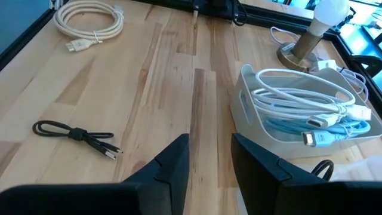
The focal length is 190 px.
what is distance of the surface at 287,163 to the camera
Roughly 0.070 m from the viewpoint.
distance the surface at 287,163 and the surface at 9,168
roughly 0.312 m
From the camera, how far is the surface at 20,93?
0.295 m or so.
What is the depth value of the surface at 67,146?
Depth: 0.262 m.
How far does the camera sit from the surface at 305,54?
Estimated at 0.454 m.
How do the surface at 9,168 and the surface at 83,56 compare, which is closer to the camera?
Looks like the surface at 9,168.
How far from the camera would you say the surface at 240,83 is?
Looks like 0.302 m.
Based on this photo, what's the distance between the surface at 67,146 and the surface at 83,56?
They're about 0.185 m apart.
